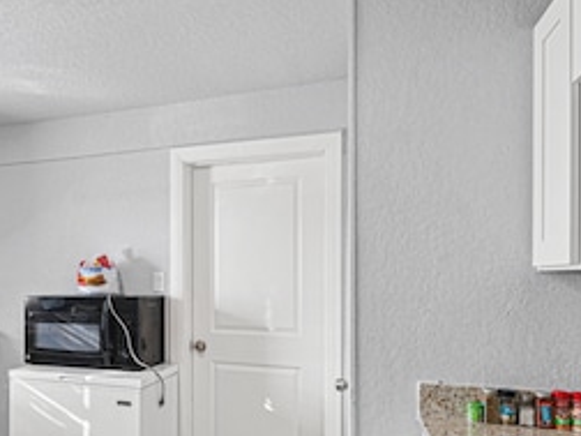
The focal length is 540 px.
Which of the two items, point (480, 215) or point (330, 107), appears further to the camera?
point (330, 107)

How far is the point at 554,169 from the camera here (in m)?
1.62

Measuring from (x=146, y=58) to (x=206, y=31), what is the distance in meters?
0.40

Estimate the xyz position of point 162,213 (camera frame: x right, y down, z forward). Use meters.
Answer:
(-0.82, -0.02, 3.27)

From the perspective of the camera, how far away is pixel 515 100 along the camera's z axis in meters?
1.88

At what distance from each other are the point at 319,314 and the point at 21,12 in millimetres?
2110

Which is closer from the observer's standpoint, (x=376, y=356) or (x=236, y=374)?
(x=376, y=356)

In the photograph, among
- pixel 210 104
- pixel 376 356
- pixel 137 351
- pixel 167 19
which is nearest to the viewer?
pixel 376 356

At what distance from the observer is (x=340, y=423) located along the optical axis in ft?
9.60

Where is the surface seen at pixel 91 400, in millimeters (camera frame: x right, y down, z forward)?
(-1046, 948, 2589)

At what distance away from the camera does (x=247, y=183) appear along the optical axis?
326 cm

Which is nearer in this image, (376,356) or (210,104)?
(376,356)

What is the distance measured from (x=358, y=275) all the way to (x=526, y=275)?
48 centimetres

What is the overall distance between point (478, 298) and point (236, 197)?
68.5 inches

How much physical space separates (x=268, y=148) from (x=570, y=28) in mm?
1819

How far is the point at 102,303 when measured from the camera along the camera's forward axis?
2.76 metres

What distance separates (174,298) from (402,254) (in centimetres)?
170

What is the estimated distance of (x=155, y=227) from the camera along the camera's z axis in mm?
3275

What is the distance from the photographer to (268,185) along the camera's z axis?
127 inches

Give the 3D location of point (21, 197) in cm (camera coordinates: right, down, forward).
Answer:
(-188, -14, 348)

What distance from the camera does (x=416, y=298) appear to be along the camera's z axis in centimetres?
186

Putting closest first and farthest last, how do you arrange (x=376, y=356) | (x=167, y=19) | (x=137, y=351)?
(x=376, y=356) → (x=167, y=19) → (x=137, y=351)

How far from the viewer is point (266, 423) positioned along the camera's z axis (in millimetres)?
3117
